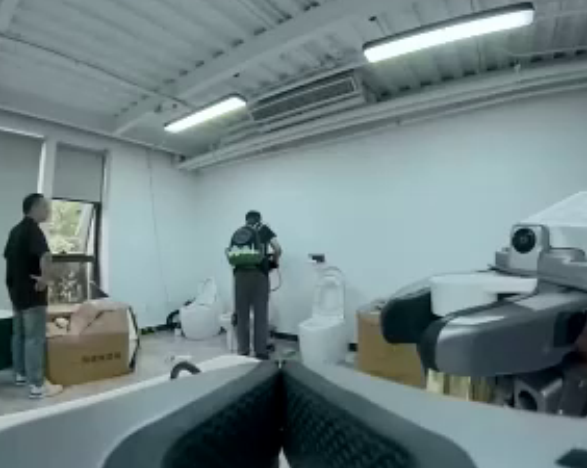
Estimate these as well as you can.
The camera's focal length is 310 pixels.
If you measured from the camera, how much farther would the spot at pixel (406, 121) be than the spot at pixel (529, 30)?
About 4.1 feet.

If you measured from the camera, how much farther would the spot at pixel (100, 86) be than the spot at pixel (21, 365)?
About 2.5 feet.

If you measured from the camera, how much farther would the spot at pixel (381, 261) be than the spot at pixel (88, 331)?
About 3.5 feet.

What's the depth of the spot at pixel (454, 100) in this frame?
9.6 feet, roughly.

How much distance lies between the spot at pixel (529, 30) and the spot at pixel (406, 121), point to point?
They're about 5.4 feet apart.

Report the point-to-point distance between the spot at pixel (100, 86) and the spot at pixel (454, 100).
Roughly 13.1 feet.

